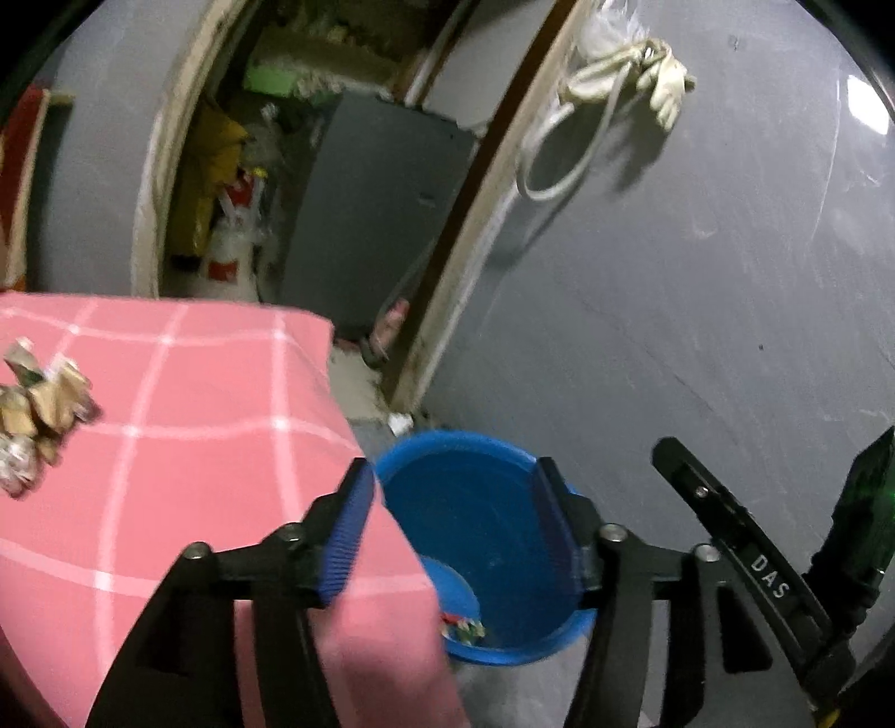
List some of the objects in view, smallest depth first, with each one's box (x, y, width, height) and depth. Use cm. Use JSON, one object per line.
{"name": "blue plastic basin", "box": [376, 431, 219, 235], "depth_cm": 45.6}
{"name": "white hose", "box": [516, 62, 117, 140], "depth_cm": 54.1}
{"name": "gray metal cabinet", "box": [276, 93, 199, 245], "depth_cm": 89.9}
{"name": "yellow plastic bag", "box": [167, 100, 82, 157], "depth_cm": 91.2}

